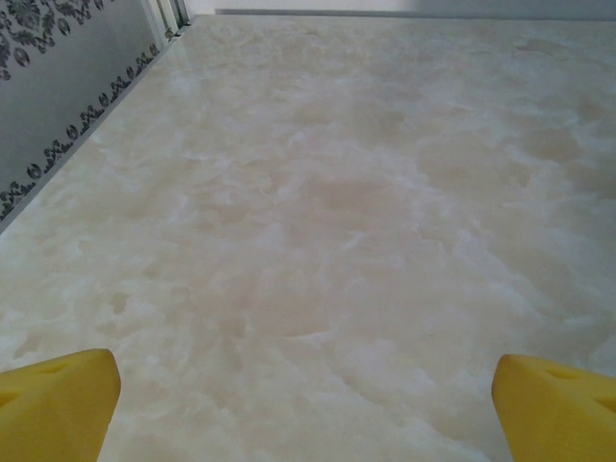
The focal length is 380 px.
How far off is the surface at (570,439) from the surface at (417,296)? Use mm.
about 128 millimetres
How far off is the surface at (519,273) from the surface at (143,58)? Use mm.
about 481 millimetres
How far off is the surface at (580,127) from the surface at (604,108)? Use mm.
about 34 millimetres
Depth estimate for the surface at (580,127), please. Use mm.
about 269 millimetres
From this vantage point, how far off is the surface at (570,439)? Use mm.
about 69 millimetres
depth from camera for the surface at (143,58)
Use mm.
about 472 millimetres
